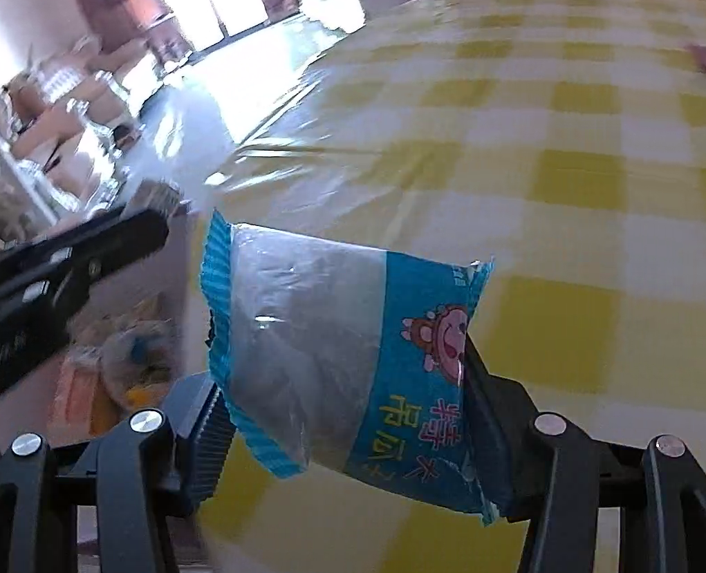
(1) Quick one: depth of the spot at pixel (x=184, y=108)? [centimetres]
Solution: I'd estimate 324.2 centimetres.
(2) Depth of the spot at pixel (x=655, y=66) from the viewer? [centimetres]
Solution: About 28.9 centimetres from the camera.
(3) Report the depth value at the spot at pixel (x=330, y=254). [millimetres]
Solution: 106 millimetres, roughly.
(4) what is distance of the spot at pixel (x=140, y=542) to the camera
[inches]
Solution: Around 2.0 inches.
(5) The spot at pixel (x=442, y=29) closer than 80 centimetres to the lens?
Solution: yes
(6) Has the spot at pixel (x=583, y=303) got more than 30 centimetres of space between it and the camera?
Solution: no
